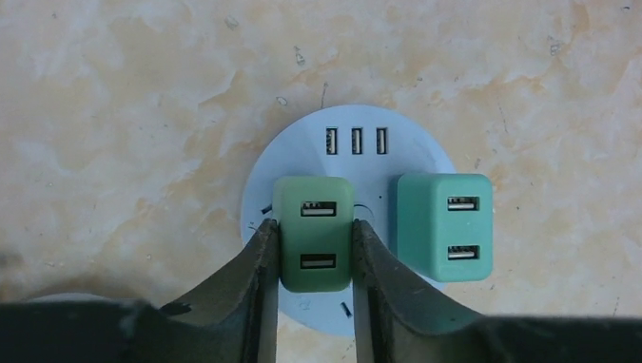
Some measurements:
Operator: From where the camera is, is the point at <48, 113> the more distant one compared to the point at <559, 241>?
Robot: no
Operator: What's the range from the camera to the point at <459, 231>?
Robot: Looks like 15.3cm.
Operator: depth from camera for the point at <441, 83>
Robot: The point at <441, 83> sits about 23.0cm away.
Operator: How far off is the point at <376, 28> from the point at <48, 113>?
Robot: Around 17.1cm, point to point.
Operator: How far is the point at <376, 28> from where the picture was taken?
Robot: About 22.3cm.
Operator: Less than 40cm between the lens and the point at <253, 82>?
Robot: yes
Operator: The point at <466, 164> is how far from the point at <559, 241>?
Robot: Around 7.6cm, point to point.
